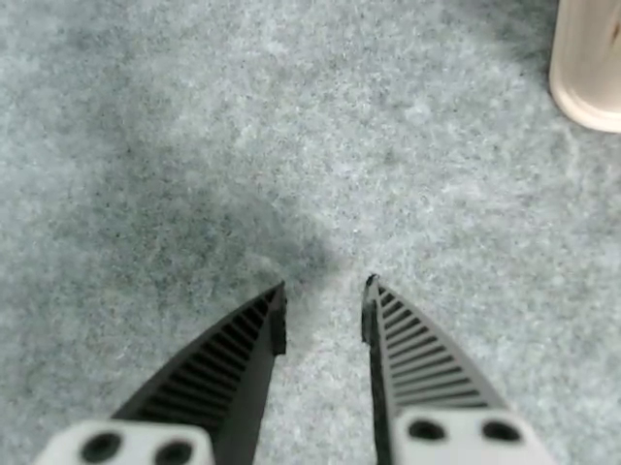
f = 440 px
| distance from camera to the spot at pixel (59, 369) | 6.4in |
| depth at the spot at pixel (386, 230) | 5.9in |
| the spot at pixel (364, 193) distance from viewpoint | 5.9in |
